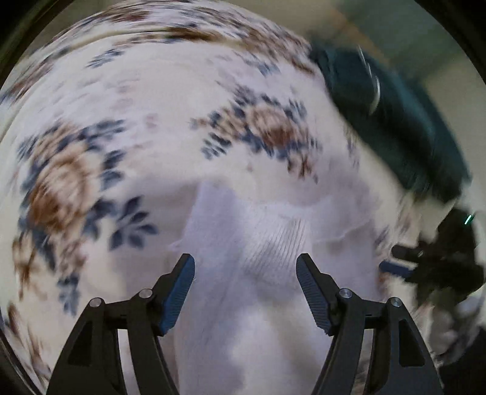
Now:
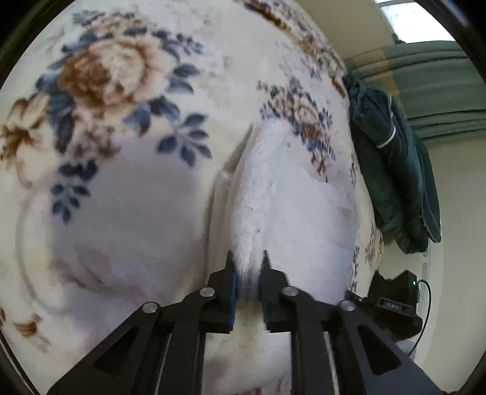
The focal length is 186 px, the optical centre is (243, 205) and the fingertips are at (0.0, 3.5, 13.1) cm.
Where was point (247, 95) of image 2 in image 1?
[181, 143]
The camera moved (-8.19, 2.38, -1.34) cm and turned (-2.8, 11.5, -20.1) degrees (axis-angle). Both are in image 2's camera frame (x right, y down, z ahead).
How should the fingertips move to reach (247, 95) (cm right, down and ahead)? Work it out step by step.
Same point in image 1: (181, 143)
Lens distortion: large, but it has little effect on this depth
Without the rotation = (181, 143) rotated by (2.8, -11.5, 20.1) degrees = (165, 101)
Disparity in x = 165 - 247 = -82 px
Pixels from centre = 165 - 243 = -78 px
Depth = (focal length * move right - pixels from centre * move ahead) / disparity = (186 * (-8.19) - (-78) * (-1.34)) / (-82) = (-1523.34 - 104.52) / (-82) = -1627.86 / (-82) = 19.9 cm
Right of the camera ≈ 0.4 cm
Down from the camera ≈ -13.6 cm
Offset = (right, down, depth) - fingertips = (0.4, -13.6, 19.9) - (0.0, 3.5, 13.1) = (0.4, -17.1, 6.8) cm
If I closed now, would that point be between the fingertips? no
